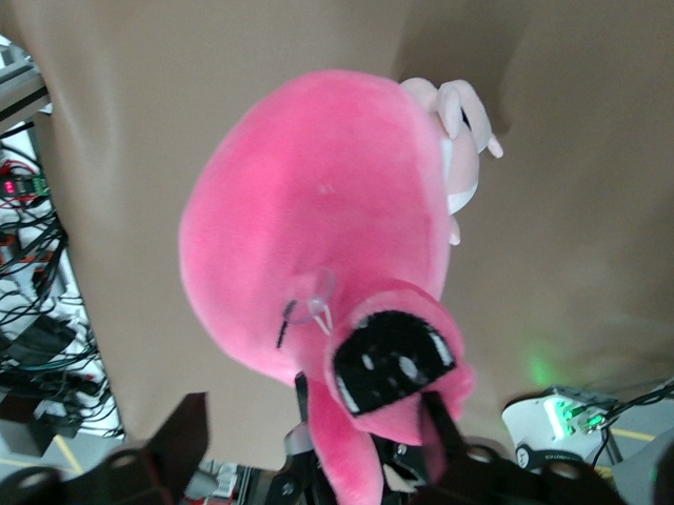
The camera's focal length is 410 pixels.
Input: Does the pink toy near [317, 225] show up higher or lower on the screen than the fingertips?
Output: higher
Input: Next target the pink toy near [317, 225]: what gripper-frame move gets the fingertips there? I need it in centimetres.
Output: 0.2 right, 7.0 up, 1.3 forward
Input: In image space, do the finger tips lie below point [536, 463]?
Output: no
